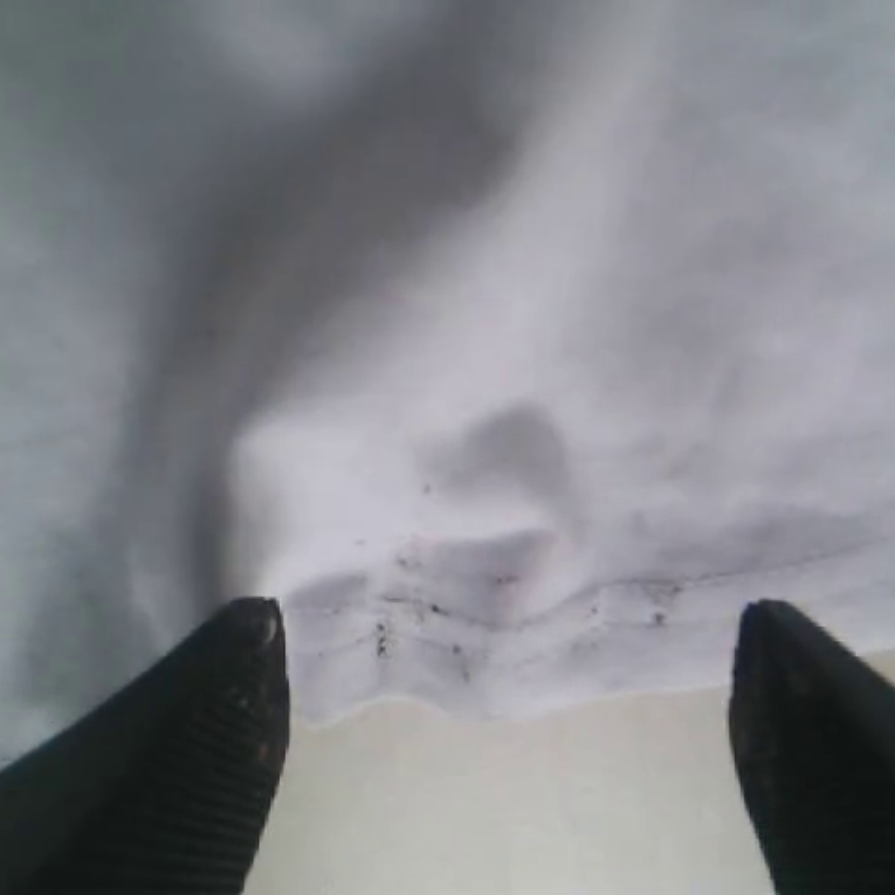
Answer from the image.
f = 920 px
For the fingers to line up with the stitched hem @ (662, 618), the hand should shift 2.6 cm right.
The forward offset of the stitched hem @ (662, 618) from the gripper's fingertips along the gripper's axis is 3.0 cm.
